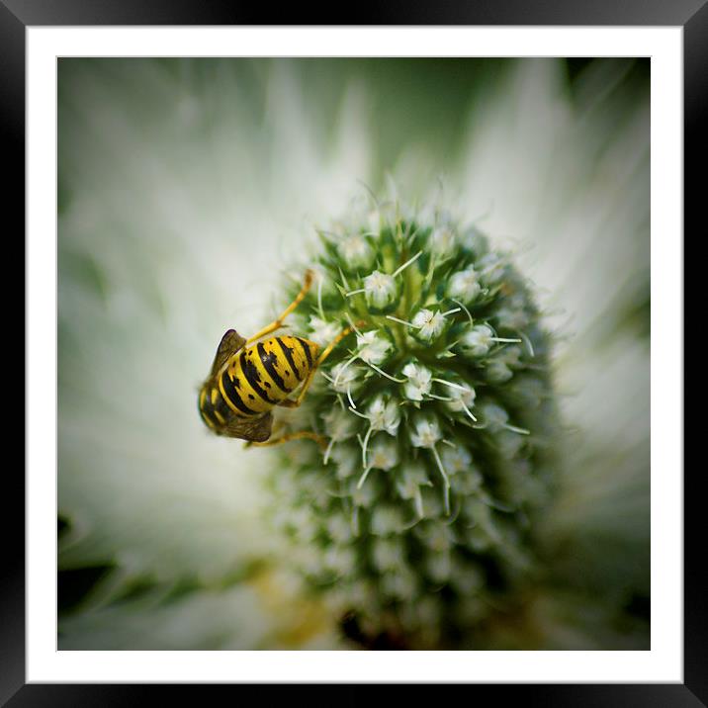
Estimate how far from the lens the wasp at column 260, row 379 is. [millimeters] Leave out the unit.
50
